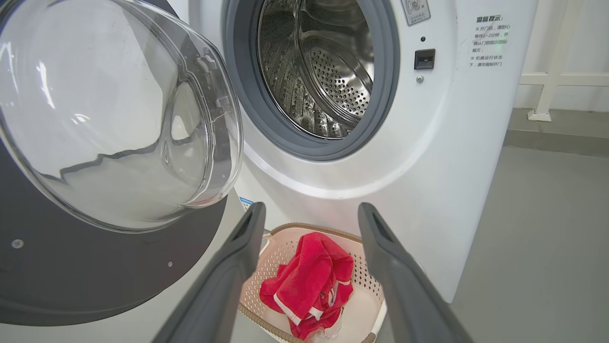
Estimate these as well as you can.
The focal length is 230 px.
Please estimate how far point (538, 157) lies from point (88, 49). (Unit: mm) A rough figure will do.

1258

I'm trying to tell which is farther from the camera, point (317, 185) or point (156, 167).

point (317, 185)

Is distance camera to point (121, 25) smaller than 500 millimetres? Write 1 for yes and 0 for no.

1

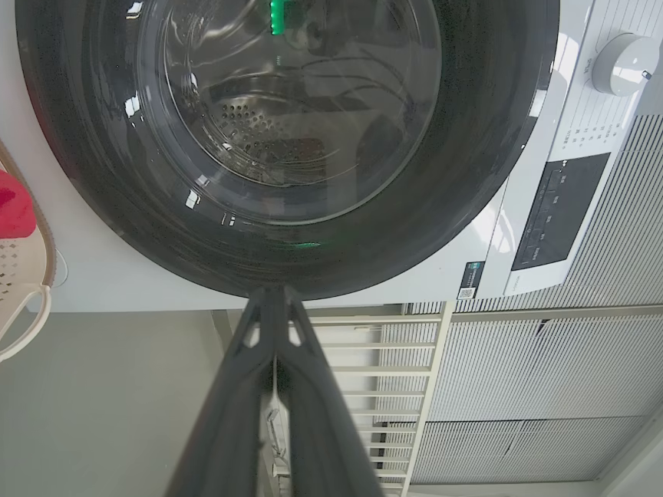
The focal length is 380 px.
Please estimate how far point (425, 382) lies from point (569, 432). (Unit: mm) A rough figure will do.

1008

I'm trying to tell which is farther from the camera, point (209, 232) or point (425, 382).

point (425, 382)

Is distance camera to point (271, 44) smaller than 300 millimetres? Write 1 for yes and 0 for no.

0

